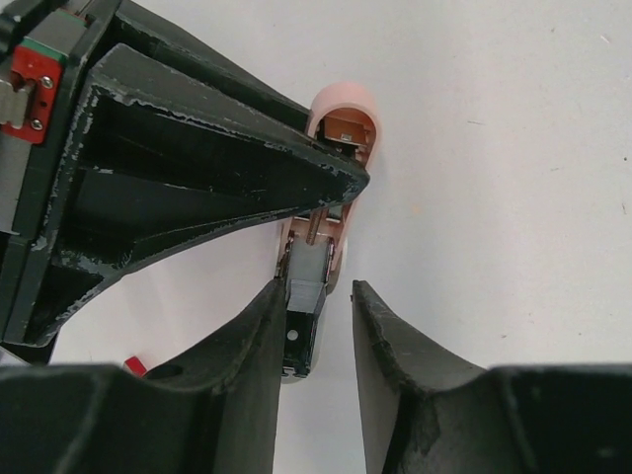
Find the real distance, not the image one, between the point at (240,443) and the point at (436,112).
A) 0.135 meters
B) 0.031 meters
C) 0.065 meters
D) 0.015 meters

A)

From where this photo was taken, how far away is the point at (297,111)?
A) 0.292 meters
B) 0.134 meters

B)

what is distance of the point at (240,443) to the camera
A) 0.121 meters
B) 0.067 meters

B)

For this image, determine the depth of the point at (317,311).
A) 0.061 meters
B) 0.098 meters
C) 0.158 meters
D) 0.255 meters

C)

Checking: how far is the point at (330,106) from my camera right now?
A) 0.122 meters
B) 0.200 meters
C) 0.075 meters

A)

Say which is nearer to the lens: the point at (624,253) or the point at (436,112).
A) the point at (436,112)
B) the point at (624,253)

B)

